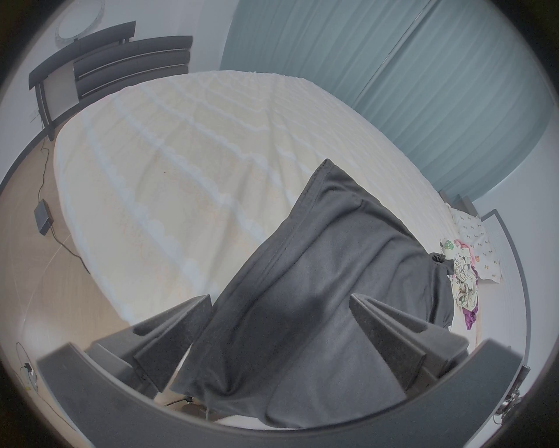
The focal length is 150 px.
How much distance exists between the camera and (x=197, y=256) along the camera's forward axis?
0.127 metres

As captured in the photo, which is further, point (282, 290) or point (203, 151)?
point (203, 151)

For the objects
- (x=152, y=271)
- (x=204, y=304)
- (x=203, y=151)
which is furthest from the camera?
(x=203, y=151)

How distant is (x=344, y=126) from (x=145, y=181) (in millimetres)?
627

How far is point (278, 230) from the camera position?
167 millimetres

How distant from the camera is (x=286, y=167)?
0.230 meters

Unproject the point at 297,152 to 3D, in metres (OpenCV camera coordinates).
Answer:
(0.036, -0.131, 0.263)

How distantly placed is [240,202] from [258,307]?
4.34 inches

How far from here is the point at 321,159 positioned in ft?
0.932

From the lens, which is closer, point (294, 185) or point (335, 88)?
point (294, 185)

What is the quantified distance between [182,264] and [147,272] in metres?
0.034

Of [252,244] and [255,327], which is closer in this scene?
[255,327]

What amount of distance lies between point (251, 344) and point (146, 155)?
0.247m

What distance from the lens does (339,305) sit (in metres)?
0.147

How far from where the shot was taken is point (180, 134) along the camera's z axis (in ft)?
0.607

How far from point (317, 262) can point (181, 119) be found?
0.311 meters

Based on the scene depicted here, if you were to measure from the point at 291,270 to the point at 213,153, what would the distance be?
182mm

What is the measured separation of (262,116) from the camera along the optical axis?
27.8 centimetres

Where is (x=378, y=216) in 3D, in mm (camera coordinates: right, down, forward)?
(194, -14, 260)

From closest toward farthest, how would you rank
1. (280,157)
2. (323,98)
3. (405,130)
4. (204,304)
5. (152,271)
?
(204,304) → (152,271) → (280,157) → (323,98) → (405,130)

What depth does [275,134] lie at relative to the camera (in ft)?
0.868

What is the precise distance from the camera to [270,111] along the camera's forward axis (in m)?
0.308

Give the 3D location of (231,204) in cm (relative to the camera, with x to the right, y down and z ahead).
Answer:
(-5.2, -2.1, 16.2)
